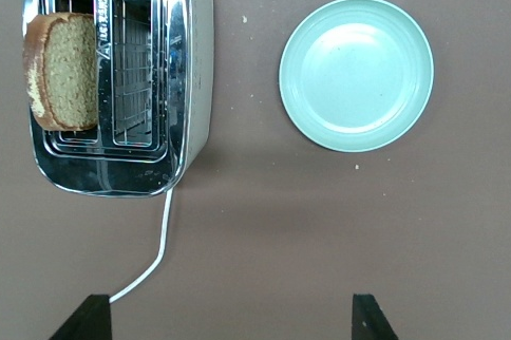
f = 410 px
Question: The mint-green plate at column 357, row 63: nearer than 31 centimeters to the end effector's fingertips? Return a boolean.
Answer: false

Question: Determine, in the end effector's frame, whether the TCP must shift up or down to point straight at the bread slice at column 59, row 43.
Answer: up

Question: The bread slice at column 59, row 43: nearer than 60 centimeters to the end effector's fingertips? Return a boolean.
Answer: true

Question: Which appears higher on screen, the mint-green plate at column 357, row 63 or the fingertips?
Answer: the mint-green plate at column 357, row 63

